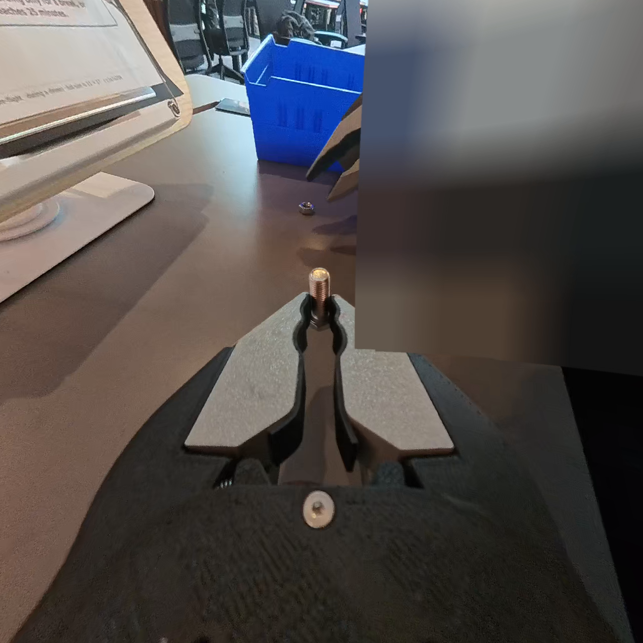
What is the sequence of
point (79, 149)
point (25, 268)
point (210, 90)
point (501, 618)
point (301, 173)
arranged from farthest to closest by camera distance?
point (210, 90)
point (301, 173)
point (25, 268)
point (79, 149)
point (501, 618)

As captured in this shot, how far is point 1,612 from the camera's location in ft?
0.359

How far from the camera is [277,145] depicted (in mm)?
388

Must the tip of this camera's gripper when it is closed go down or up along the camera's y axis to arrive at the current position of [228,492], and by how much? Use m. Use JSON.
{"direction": "down", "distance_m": 0.048}

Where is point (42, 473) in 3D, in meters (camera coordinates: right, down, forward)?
(-0.144, 0.078, 0.139)

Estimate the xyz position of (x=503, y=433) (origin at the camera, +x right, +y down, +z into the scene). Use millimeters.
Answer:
(127, 78, 187)

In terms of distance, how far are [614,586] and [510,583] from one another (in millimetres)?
188

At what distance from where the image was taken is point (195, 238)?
27.3 centimetres

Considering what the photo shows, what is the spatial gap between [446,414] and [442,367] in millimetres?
157

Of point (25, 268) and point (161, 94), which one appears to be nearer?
point (25, 268)

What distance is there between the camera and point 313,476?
15.6cm

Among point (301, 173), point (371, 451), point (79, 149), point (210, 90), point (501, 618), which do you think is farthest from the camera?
point (210, 90)

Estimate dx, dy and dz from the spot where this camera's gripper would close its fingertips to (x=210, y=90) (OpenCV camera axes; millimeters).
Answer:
(-245, -494, 442)

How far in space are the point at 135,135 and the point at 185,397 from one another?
0.748 feet

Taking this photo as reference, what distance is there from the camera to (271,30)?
1.573 metres

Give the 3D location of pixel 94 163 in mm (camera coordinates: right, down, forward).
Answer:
(-154, -107, 183)

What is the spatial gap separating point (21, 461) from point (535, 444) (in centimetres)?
30.7

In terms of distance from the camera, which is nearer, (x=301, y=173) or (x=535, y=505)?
(x=535, y=505)

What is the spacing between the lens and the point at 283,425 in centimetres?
6.9

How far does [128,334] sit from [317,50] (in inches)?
21.28

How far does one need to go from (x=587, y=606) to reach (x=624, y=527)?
20.7 cm

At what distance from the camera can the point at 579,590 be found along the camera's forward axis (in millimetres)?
44

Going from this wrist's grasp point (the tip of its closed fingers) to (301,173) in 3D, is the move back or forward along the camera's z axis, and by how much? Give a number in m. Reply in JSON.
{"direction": "forward", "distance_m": 0.246}

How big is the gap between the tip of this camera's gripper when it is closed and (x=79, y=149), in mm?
177

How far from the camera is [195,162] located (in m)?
0.375

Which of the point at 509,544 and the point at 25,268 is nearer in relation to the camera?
the point at 509,544

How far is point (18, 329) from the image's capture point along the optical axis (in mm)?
186
